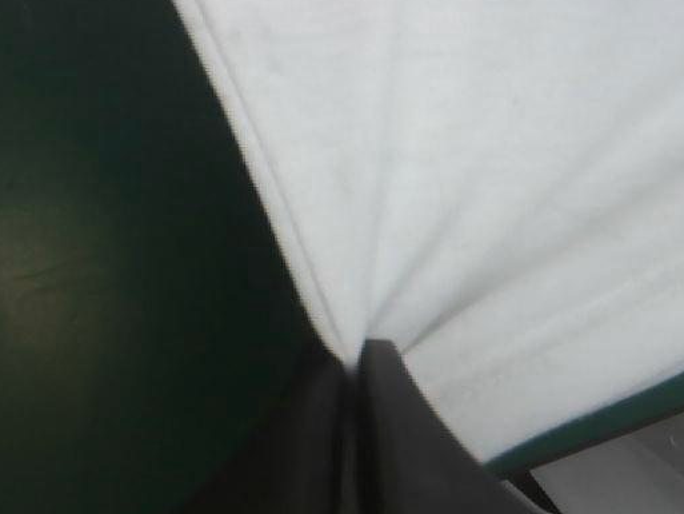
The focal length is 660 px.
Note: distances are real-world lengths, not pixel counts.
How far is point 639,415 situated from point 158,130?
15.9 cm

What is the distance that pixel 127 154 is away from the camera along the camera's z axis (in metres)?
0.175

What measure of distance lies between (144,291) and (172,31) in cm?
7.0

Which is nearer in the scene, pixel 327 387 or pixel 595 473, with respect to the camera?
pixel 327 387

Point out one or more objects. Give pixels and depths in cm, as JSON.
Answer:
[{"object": "point", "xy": [358, 359], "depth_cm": 10.9}]

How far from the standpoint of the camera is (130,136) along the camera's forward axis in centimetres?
17.4

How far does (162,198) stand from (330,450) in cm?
11.2

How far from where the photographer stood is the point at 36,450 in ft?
0.621

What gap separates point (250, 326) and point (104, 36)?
0.086 metres

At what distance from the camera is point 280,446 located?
83 millimetres

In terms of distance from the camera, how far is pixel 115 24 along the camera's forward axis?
16.8 cm

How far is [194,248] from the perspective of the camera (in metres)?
0.181

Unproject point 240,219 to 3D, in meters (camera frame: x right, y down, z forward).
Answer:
(-0.028, -0.010, 0.181)

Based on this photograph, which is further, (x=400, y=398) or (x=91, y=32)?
(x=91, y=32)

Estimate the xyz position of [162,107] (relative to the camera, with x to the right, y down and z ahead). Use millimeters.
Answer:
(-48, -40, 173)

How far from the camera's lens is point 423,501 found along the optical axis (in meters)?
0.071

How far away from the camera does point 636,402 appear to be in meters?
0.195

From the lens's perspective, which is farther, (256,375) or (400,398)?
(256,375)
